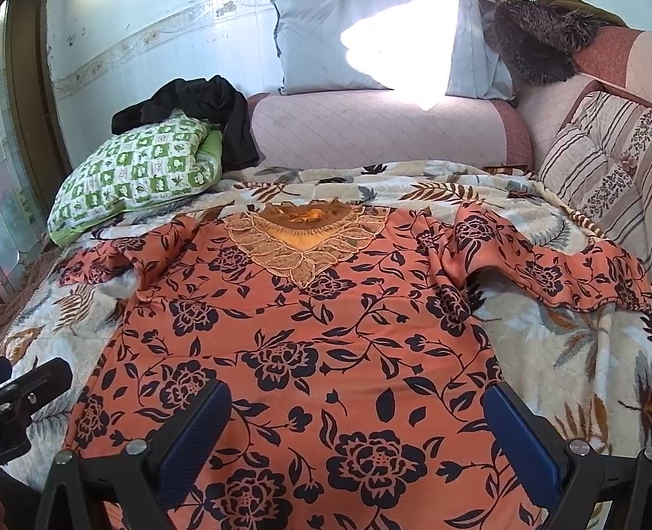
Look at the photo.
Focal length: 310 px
distance camera to pixel (499,248) (inches): 13.7
z offset pixel (434,40) from pixel (239,274) (inches): 7.2
depth of pixel (273,391) (inches): 10.4
how much farther pixel (266,50) is than pixel (123,263) (inches): 12.6
measured depth of pixel (288,395) (inches): 10.4
